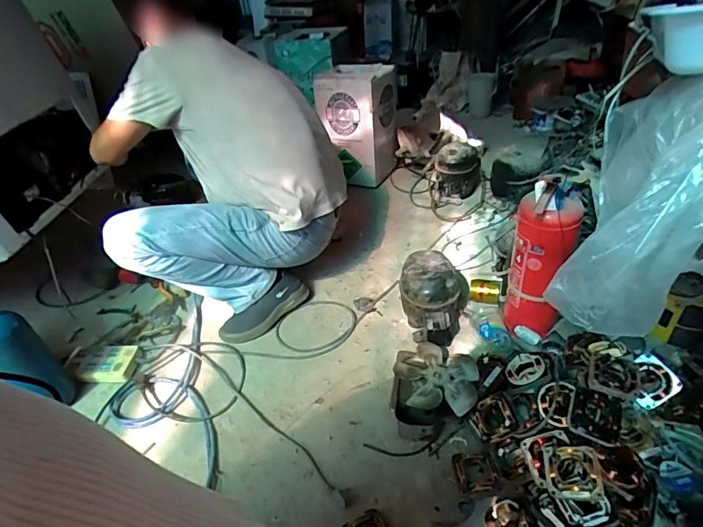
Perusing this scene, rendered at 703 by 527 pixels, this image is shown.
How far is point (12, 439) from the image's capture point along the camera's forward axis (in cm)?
16.7

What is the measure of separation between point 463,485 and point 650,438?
336mm

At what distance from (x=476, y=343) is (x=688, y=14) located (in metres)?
0.793

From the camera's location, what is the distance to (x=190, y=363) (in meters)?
1.138

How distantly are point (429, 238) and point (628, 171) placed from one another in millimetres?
884

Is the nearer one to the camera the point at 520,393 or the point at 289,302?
the point at 520,393

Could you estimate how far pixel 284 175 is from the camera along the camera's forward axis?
107.0 cm

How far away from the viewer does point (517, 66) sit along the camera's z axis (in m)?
2.251

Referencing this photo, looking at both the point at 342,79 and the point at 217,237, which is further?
the point at 342,79

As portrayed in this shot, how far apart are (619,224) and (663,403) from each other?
511 mm

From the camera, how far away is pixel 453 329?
3.823ft

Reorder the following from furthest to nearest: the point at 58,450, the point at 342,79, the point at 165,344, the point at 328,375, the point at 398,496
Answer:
the point at 342,79 > the point at 165,344 > the point at 328,375 > the point at 398,496 > the point at 58,450

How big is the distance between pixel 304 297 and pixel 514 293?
573 millimetres

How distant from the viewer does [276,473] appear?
0.895 m

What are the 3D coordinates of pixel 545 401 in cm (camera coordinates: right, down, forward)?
(36.5, 26.1, 82.6)

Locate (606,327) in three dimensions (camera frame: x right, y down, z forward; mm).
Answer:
(315, 80, 541)

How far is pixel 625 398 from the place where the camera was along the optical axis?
2.581 ft

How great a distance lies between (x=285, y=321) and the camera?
3.983 ft

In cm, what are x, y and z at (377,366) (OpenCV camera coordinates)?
(6.3, 25.3, 107.8)

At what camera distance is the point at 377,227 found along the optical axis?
63.27 inches

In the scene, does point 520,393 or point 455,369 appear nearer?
point 520,393

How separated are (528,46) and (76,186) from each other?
2391 mm

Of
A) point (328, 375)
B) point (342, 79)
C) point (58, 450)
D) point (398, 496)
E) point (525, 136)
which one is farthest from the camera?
point (525, 136)
